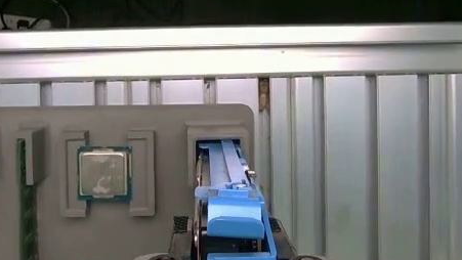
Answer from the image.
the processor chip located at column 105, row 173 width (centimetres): 3.6
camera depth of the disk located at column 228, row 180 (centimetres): 16.8
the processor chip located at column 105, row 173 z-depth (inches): 10.8
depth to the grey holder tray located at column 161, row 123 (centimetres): 28.7
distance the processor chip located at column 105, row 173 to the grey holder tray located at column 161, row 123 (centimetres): 5.1
